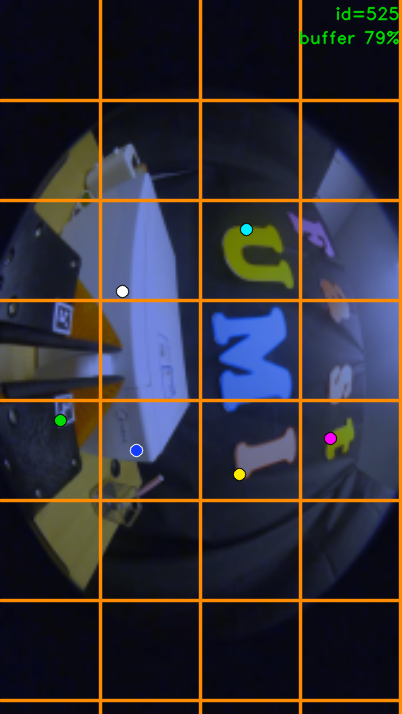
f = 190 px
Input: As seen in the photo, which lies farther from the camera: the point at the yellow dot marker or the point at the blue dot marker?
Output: point at the yellow dot marker
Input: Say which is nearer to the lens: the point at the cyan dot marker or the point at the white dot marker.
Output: point at the white dot marker
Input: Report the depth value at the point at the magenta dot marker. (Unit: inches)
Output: 24.2
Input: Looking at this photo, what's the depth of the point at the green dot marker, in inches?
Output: 2.2
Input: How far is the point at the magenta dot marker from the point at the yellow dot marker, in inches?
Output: 21.2
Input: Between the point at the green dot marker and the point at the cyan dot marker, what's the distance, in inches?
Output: 34.6
